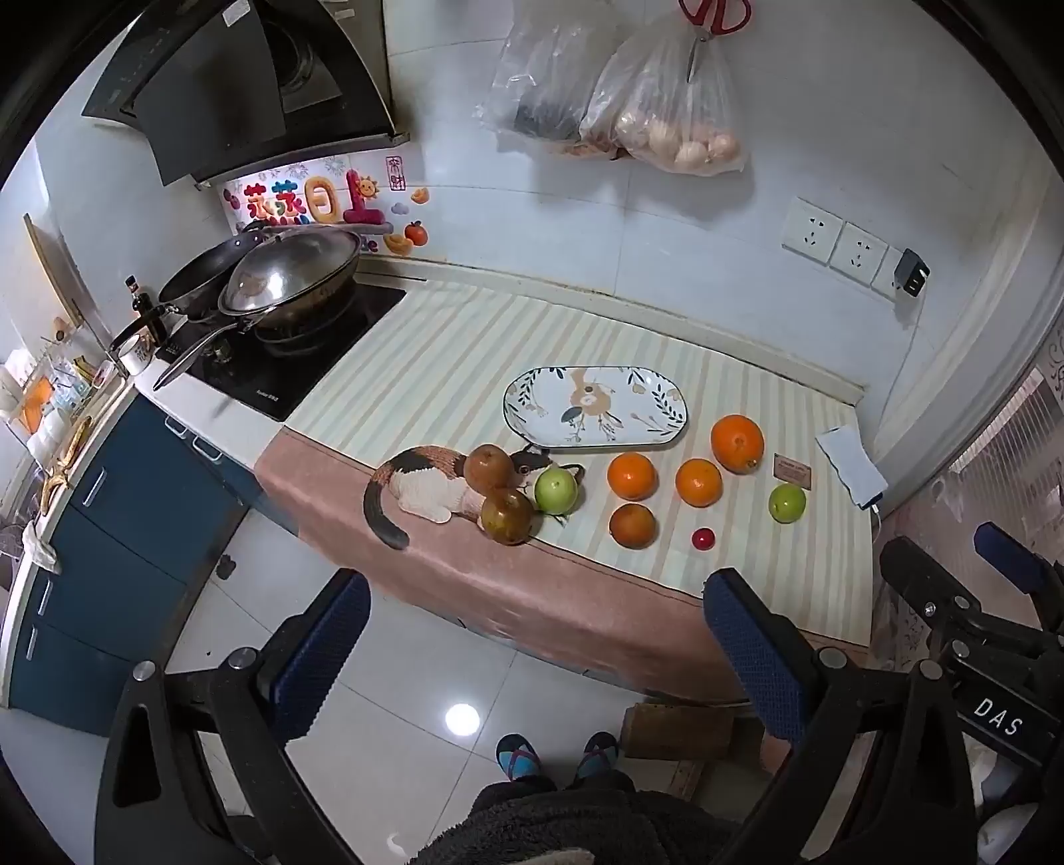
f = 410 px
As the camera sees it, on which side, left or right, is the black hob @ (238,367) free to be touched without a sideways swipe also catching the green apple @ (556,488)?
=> left
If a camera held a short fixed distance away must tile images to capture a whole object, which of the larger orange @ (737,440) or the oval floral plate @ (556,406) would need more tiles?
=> the oval floral plate
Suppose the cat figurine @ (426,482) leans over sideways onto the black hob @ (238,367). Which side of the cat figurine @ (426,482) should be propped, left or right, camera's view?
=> left
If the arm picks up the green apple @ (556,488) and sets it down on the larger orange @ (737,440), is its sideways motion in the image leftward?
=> no
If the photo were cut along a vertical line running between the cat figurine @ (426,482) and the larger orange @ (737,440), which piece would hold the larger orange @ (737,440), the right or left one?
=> right
